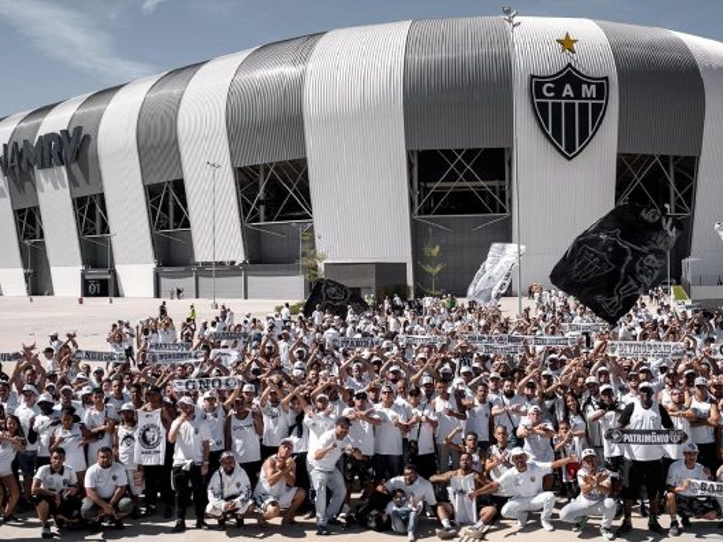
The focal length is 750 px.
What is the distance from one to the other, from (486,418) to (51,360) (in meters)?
10.2

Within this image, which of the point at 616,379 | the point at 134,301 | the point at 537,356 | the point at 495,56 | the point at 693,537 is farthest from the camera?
the point at 134,301

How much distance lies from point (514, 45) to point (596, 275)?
1648 inches

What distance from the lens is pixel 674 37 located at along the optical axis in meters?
54.6

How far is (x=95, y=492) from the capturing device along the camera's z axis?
9832 mm

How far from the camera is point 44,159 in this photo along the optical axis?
71.3 metres

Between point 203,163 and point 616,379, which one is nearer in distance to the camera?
point 616,379

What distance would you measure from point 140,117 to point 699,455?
60.8 meters

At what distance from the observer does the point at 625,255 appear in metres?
13.3

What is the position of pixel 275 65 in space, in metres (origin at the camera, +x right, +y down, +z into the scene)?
(-6.43, -15.55, 57.28)

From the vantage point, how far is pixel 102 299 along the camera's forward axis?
67.5m

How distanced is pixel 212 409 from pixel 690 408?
21.0 feet

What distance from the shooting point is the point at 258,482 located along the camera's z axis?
1022 cm

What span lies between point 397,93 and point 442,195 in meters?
9.80

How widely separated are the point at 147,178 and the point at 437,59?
27.3 m

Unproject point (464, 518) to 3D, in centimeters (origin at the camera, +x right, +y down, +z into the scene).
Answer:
(132, 316, 955)

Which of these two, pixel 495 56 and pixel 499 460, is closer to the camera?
pixel 499 460

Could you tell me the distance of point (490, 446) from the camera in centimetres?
1059

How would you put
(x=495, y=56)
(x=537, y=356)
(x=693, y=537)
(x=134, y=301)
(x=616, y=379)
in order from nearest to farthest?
(x=693, y=537) → (x=616, y=379) → (x=537, y=356) → (x=495, y=56) → (x=134, y=301)

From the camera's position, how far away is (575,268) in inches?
529

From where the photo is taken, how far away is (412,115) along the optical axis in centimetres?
5178

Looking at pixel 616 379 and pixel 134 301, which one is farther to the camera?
pixel 134 301

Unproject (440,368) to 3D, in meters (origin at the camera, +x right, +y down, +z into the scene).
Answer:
(1.46, 1.82, 13.91)
